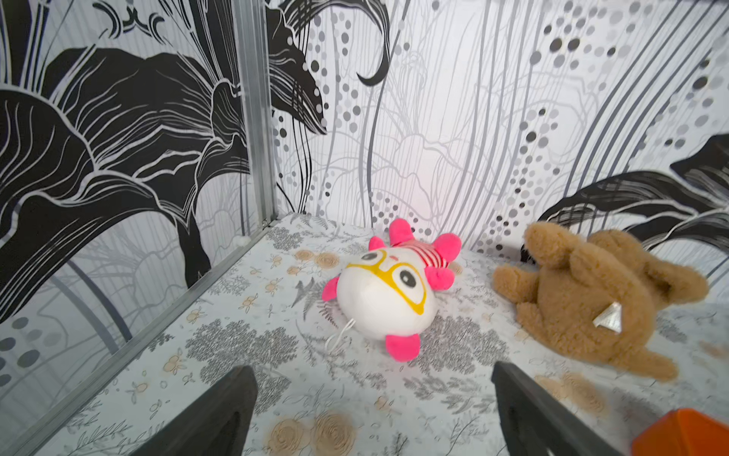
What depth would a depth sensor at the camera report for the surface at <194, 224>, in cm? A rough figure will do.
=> 39
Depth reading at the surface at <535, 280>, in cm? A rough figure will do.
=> 38
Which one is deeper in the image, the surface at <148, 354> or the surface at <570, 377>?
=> surface at <570, 377>
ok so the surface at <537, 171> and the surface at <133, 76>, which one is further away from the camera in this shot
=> surface at <537, 171>
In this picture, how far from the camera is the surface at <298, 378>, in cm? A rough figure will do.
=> 27
